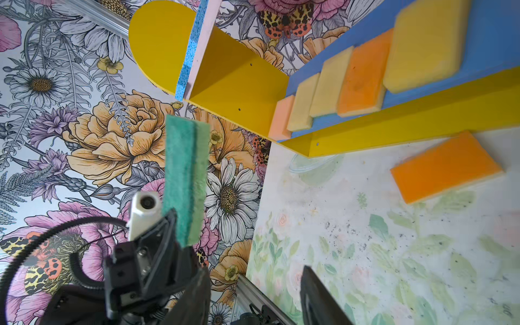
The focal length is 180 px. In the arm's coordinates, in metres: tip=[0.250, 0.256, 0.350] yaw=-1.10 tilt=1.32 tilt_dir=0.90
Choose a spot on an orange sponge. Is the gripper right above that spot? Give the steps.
Orange sponge: at (457, 164)
Spot straight below the gripper: (472, 293)
Gap right in the picture ≈ 0.066 m (as if seen from straight overhead; perspective puts the point's pixel left of the landing spot)
Gap up in the picture ≈ 0.152 m
Picture right, in the arm's axes = (cos(yaw), sin(yaw)) = (cos(-1.10), sin(-1.10)) = (0.454, -0.891)
Picture up, in the arm's axes = (-sin(yaw), cos(yaw)) = (0.891, 0.454)
Move = gap right × picture right + gap up × picture up = 0.066 × (0.454, -0.891) + 0.152 × (0.891, 0.454) = (0.165, 0.010) m
New position = tip + move = (0.250, 0.256) + (0.165, 0.010) = (0.415, 0.266) m
Distance to move = √(0.165² + 0.010²) = 0.165 m
Lined up (within 0.02 m)? 0.165 ≥ 0.02, so no
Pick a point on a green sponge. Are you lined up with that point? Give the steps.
Green sponge: at (192, 150)
Spot straight below the gripper: (472, 293)
Gap right in the picture ≈ -0.042 m
Gap up in the picture ≈ 0.096 m
Picture right, in the arm's axes = (cos(yaw), sin(yaw)) = (cos(-1.10), sin(-1.10)) = (0.454, -0.891)
Picture up, in the arm's axes = (-sin(yaw), cos(yaw)) = (0.891, 0.454)
Move = gap right × picture right + gap up × picture up = -0.042 × (0.454, -0.891) + 0.096 × (0.891, 0.454) = (0.066, 0.081) m
New position = tip + move = (0.250, 0.256) + (0.066, 0.081) = (0.316, 0.337) m
Distance to move = √(0.066² + 0.081²) = 0.104 m
Lined up (within 0.02 m)? 0.104 ≥ 0.02, so no
